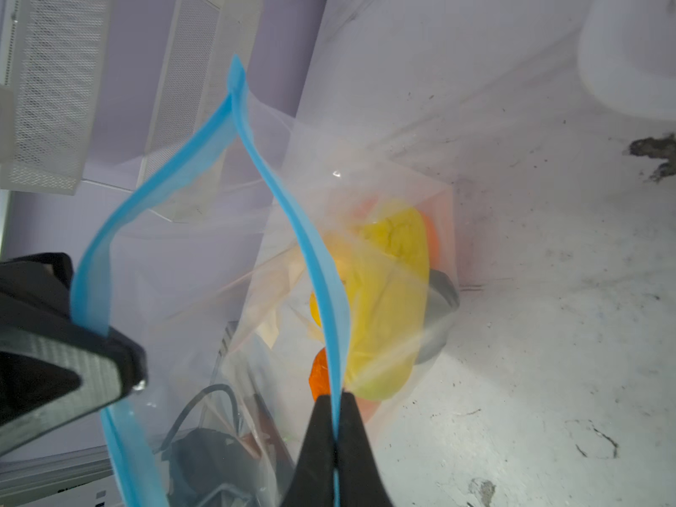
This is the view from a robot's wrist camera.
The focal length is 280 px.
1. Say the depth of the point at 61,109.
About 32.1cm.
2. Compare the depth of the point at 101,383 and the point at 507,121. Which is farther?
The point at 507,121.
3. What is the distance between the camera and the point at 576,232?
About 20.1cm.
